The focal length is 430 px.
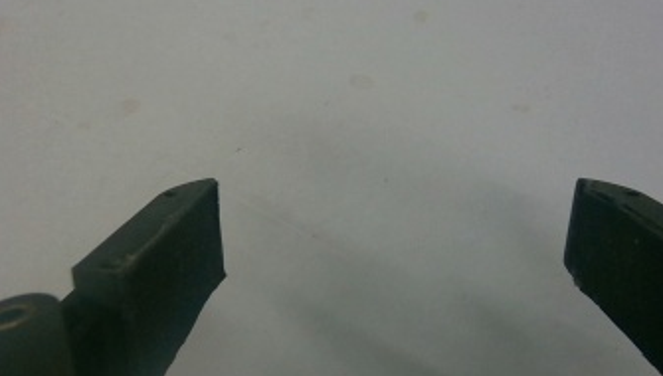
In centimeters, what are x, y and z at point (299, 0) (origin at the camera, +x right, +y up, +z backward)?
(-1.4, 8.2, -18.7)

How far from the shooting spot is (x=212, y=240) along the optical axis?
0.09 meters

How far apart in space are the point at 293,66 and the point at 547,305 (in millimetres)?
122

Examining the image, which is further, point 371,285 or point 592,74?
point 592,74

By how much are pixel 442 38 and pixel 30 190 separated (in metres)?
0.16

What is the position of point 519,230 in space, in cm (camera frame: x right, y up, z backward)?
(5.7, -1.3, -12.8)

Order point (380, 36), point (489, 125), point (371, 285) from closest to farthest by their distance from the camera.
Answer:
point (371, 285)
point (489, 125)
point (380, 36)

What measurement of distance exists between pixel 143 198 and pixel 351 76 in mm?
86

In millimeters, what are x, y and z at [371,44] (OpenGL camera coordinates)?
(16, 58, -171)

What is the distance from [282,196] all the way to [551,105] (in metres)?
0.10

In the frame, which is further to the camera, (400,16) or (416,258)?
(400,16)

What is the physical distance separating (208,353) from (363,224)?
5.7 cm

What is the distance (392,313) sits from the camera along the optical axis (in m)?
0.12

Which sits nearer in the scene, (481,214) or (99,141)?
(481,214)

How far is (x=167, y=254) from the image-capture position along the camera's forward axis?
0.07 meters

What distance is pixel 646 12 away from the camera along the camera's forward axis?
167mm

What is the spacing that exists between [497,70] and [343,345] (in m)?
0.11

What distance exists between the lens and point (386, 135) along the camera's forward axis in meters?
0.15

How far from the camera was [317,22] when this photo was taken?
180 mm

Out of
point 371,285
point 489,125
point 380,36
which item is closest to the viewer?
point 371,285

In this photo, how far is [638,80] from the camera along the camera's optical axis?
151 millimetres

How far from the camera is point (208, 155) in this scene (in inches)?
5.99

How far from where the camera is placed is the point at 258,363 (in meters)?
0.12
